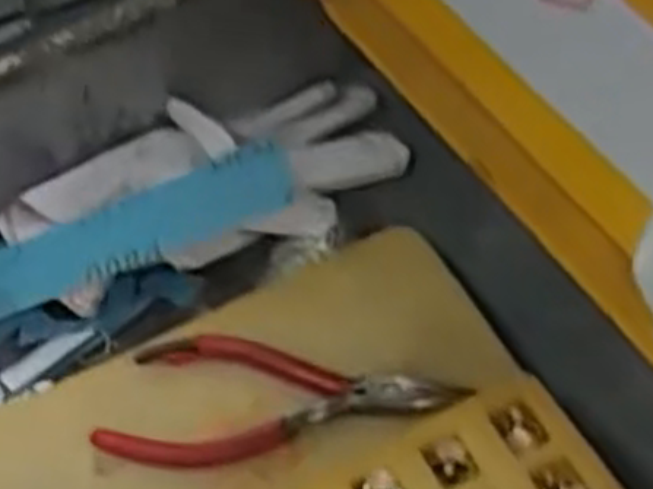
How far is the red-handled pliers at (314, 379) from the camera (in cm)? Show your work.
Edges: (91, 442), (473, 390)
Actual size across the view ≈ 13.9 cm
Apparent size = √((473 − 91)² + (442 − 390)²) = 386 px
Focal length ≈ 1170 px
Depth = focal length × actual size / apparent size = 1170 × 13.9 / 386 = 42.1 cm
